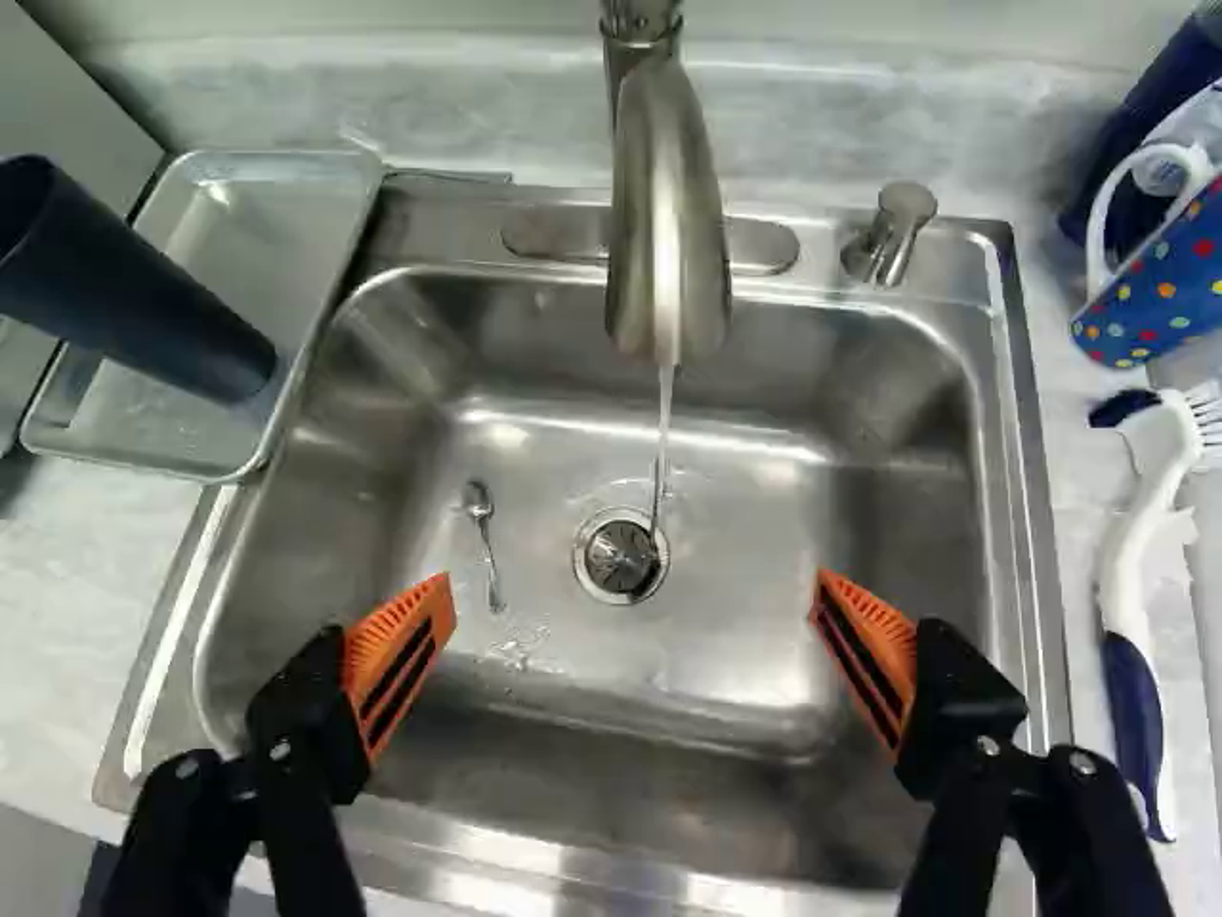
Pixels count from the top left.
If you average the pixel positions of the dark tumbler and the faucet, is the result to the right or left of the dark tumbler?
Right
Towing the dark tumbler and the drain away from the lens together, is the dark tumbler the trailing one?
Yes
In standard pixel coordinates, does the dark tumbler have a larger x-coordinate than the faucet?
No
